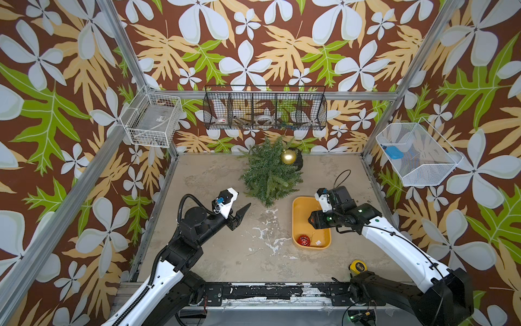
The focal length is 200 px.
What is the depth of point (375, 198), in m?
1.041
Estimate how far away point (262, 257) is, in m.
0.849
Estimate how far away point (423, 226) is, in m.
0.820
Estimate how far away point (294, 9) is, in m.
0.710
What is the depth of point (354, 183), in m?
1.095
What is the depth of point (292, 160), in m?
0.752
